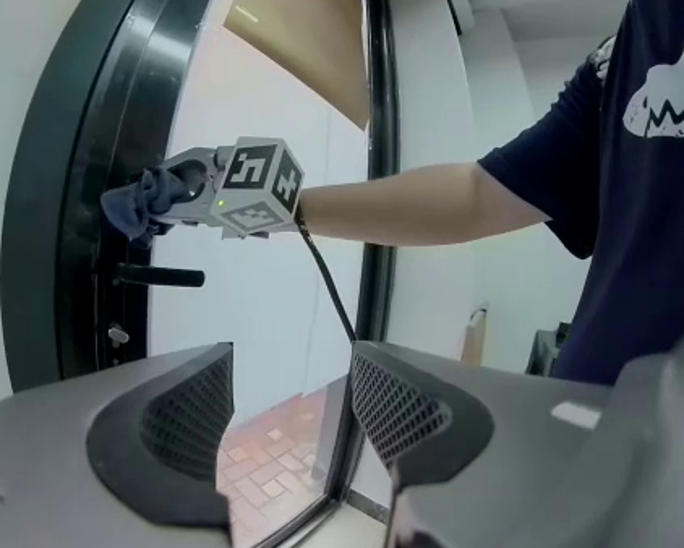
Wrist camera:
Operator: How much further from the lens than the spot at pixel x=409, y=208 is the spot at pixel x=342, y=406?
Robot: Estimated 65.8 cm.
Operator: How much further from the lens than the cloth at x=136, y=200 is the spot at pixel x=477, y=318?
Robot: Estimated 73.4 cm.
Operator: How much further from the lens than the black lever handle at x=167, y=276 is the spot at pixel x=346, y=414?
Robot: Estimated 69.9 cm.
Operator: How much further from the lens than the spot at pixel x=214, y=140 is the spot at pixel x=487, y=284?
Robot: Estimated 81.2 cm.
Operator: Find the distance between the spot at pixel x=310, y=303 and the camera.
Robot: Somewhere near 63.8 cm.
